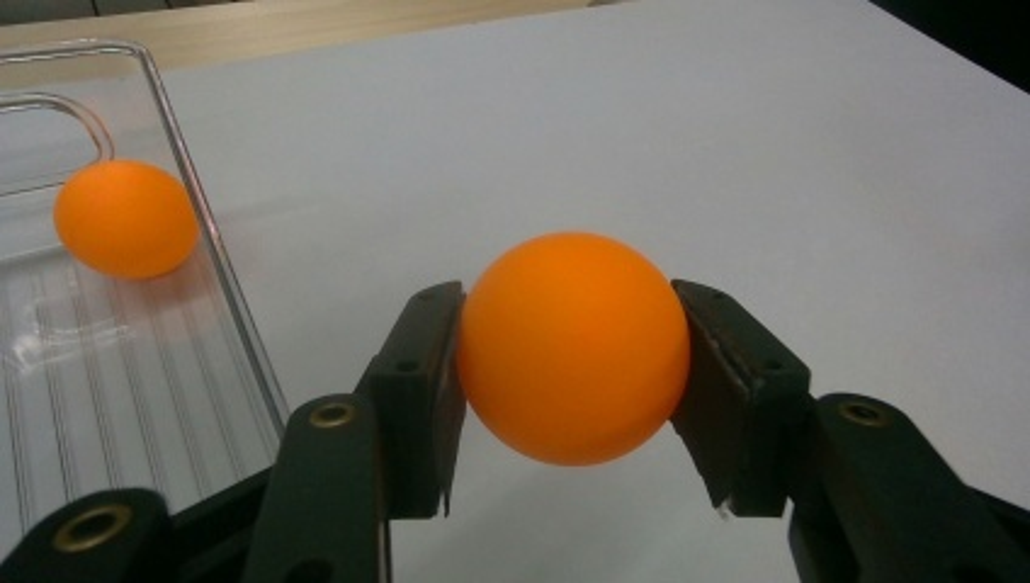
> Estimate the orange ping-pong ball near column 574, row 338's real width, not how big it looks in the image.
Roughly 1.4 inches.
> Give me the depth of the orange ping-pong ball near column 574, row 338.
Estimated at 2.6 inches.
